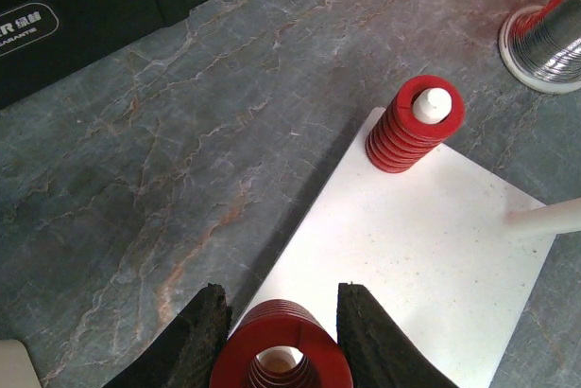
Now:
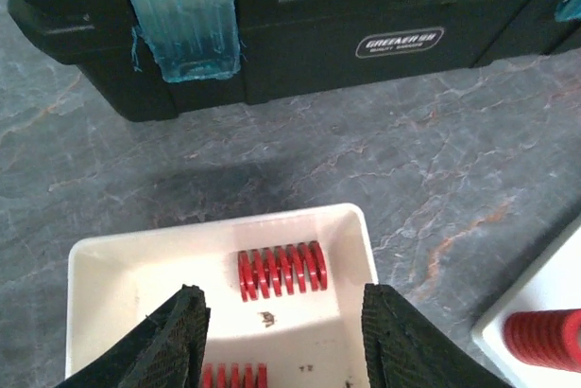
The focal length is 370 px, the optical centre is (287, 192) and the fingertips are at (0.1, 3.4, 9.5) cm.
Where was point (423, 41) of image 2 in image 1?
[31, 24]
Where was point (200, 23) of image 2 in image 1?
out of view
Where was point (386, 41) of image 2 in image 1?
out of view
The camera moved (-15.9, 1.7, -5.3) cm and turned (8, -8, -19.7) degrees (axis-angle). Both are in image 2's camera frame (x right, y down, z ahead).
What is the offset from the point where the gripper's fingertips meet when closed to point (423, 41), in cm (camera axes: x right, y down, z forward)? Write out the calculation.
Same point in image 1: (31, 24)
Lens distortion: small
Corrected for the turn = (31, 24) rotated by (-8, 8, 19.7) degrees = (165, 34)
Shift in x = 165 - 423 = -258 px
Pixels from centre = 165 - 287 = -122 px
Depth = (focal length · move right - pixels from centre · move ahead) / shift = (370 · (-15.9) - (-122) · (-5.3)) / (-258) = (-5883 - 646.6) / (-258) = -6529.6 / (-258) = 25.3 cm
Right of the camera ≈ 9.4 cm
Down from the camera ≈ -10.5 cm
Offset = (right, down, depth) - fingertips = (9.4, -10.5, 25.3) - (0.1, 3.4, 9.5) = (9.3, -13.9, 15.8) cm
Would the fingertips close on that exact spot? no
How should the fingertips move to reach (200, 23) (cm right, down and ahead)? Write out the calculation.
Same point in image 1: out of view, so can't triangulate
Depth ≈ 18.7 cm
Right of the camera = (x - centre x) · depth / focal length = (200 - 287) · 18.7 / 370 = -4.4 cm
Down from the camera = (y - centre y) · depth / focal length = (23 - 192) · 18.7 / 370 = -8.5 cm
Offset = (right, down, depth) - fingertips = (-4.4, -8.5, 18.7) - (0.1, 3.4, 9.5) = (-4.5, -11.9, 9.2) cm
Would the fingertips close on that exact spot? no
